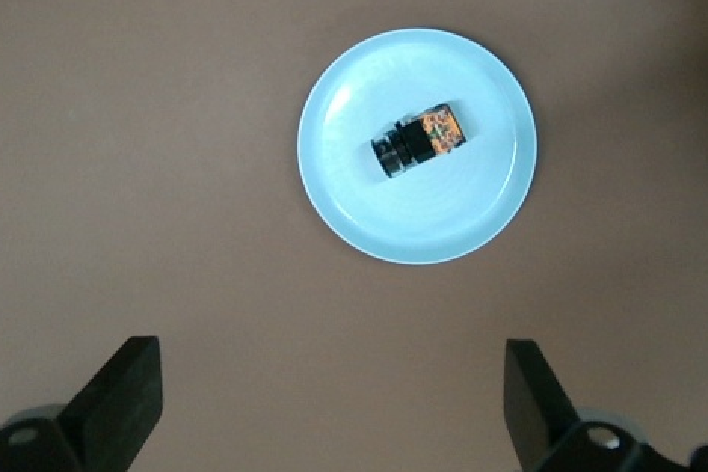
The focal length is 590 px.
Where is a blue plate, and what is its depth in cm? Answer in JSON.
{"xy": [430, 214], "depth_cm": 47.5}
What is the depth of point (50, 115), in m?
0.493
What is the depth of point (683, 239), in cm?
46.8
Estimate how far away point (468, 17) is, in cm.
45.8
